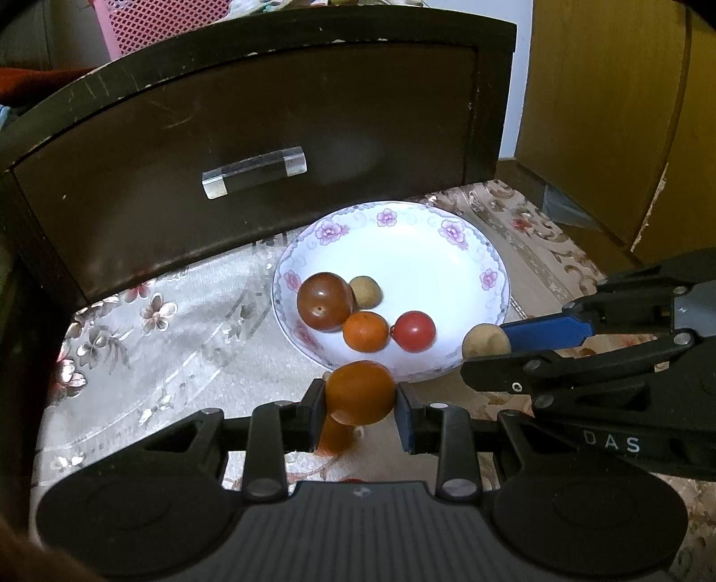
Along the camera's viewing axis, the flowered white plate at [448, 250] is 0.29 metres out.
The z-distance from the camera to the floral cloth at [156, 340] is 0.26 metres.
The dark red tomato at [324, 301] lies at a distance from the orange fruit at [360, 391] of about 0.10 metres.
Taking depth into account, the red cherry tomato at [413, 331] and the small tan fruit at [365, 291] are 0.05 metres apart.
